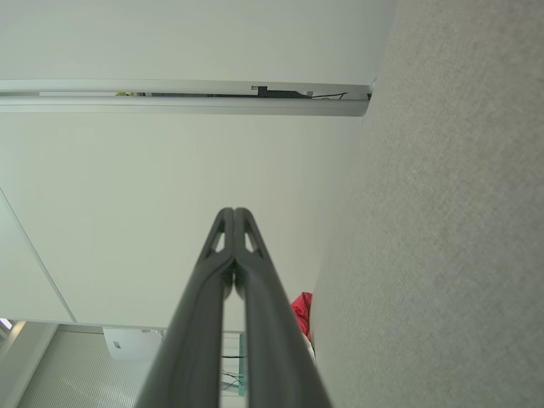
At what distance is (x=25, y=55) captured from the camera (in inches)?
20.93

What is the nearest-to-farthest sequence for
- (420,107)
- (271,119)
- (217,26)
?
(420,107)
(217,26)
(271,119)

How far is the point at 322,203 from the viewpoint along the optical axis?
835 millimetres

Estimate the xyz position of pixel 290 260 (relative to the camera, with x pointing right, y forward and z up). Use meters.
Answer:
(0.063, 0.992, -0.199)

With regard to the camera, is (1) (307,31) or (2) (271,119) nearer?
(1) (307,31)

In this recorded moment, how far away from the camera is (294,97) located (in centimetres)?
65.6

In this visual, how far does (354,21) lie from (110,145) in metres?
0.63

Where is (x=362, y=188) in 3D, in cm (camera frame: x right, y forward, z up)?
(10.9, 35.2, 1.9)

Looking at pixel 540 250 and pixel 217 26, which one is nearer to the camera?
pixel 540 250

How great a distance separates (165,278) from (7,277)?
0.65 metres

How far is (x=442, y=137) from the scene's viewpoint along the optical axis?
0.680ft

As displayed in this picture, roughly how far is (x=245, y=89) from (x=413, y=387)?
1.953ft

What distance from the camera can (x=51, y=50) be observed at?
1.748ft

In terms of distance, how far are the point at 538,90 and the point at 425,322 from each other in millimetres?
164

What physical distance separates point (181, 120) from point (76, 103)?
0.25m

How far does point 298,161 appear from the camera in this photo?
2.435ft

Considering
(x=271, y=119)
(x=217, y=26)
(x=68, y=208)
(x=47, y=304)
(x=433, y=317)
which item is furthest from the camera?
(x=47, y=304)

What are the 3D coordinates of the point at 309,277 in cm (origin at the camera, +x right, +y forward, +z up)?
(13.5, 105.4, -27.0)

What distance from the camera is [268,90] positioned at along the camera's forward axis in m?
0.64

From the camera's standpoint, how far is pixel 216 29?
1.785 feet

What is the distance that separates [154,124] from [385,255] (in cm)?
59.8

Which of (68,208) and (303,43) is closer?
(303,43)

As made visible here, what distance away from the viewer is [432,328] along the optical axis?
0.21 meters
